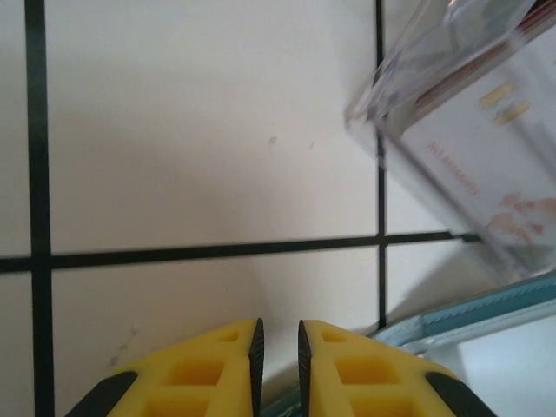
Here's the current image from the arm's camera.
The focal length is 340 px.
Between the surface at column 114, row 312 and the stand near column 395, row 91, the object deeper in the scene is the stand near column 395, row 91.
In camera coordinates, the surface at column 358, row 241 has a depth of 115 millimeters.
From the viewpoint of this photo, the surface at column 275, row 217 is 103 millimeters away.
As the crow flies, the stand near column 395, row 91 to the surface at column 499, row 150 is 39 millimeters.
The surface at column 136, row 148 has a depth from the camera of 88 millimeters.
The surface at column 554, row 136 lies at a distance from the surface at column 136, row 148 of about 117 millimeters.
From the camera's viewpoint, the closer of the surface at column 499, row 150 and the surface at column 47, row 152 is the surface at column 47, row 152.
